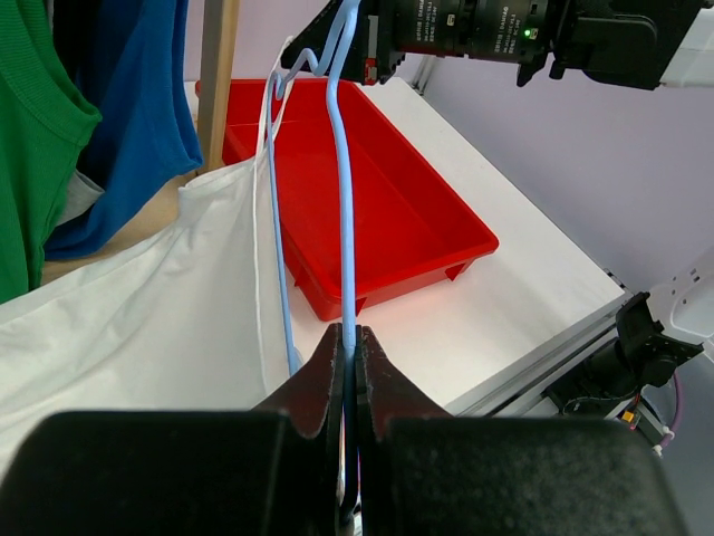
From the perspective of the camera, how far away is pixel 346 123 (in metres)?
0.816

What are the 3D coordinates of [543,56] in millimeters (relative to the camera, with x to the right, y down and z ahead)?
(137, -159, 318)

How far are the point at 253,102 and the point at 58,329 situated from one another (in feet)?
1.569

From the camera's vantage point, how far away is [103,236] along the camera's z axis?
1.320 ft

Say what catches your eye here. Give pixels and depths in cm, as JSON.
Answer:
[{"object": "white cloth", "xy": [145, 302], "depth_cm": 44.3}]

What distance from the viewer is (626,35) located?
0.933 ft

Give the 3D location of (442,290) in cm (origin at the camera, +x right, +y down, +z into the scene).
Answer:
(12.2, 2.7, 63.4)

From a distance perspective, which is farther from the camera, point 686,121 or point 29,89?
point 686,121

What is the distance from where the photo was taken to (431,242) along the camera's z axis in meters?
0.688

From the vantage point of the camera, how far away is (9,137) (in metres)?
0.284

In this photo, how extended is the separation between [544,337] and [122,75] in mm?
602

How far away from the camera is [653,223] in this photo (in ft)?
2.548

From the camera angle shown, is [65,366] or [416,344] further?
[416,344]

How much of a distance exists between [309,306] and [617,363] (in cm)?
40.0

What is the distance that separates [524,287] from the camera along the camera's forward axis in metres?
0.695

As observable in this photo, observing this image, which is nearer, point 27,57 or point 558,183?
point 27,57

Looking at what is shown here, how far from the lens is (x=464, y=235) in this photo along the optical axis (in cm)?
65.6

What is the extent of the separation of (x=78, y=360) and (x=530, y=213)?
766 millimetres
